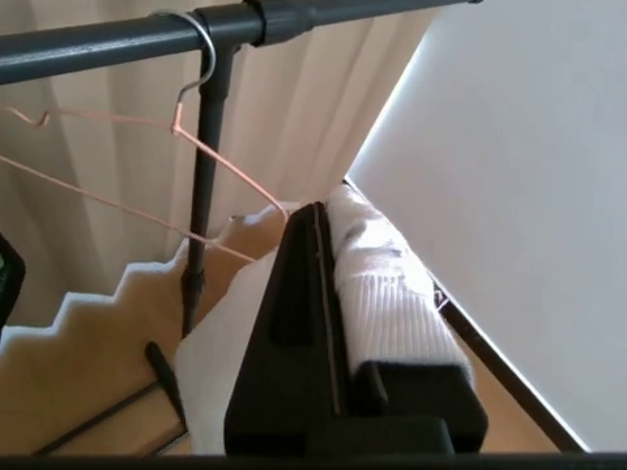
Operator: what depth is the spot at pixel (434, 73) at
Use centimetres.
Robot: 129.4
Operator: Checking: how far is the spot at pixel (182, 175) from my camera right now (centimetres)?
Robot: 109.1
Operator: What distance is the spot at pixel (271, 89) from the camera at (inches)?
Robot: 40.6
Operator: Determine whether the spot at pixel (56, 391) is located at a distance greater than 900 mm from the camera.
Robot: yes
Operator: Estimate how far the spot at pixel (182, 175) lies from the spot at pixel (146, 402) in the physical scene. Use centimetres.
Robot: 65.7
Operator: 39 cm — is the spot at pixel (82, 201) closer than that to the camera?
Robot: no
